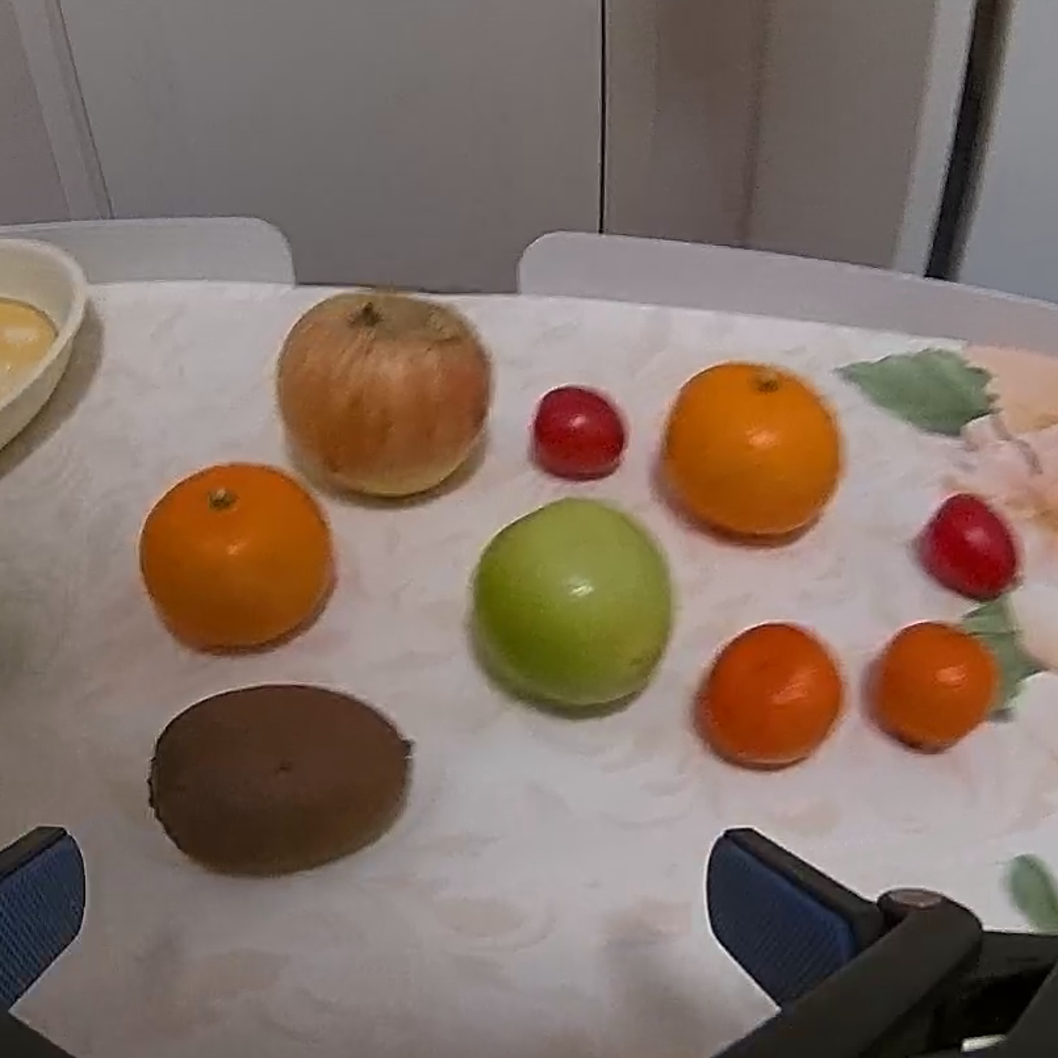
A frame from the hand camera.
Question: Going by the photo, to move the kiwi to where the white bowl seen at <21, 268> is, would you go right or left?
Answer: left

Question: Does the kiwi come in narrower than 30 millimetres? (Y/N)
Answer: N

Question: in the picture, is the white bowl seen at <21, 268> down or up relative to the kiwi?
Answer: up

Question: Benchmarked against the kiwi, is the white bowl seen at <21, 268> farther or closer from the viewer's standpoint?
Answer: farther

